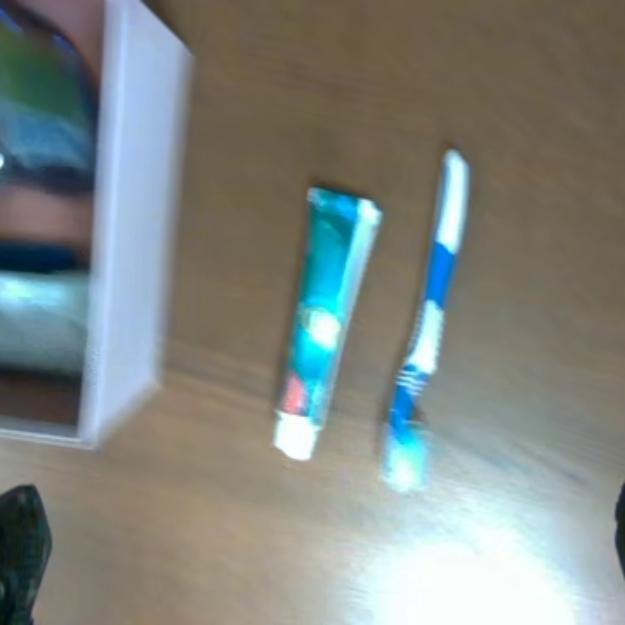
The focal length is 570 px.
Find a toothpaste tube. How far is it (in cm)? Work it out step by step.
Location: (344, 219)
Edges: (283, 452), (347, 194)
Span in pixels = sqrt((347 - 283)^2 + (452 - 194)^2) = 266 px
True span ≈ 15.0 cm
Depth = focal length * true span / span in pixels = 570 * 15.0 / 266 = 32.1 cm
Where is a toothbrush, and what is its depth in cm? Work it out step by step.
Location: (405, 433)
Edges: (400, 491), (452, 149)
Span in pixels = sqrt((452 - 400)^2 + (491 - 149)^2) = 346 px
True span ≈ 20.1 cm
Depth = focal length * true span / span in pixels = 570 * 20.1 / 346 = 33.1 cm
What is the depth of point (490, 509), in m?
0.344
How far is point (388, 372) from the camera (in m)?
0.331
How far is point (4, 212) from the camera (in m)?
0.321
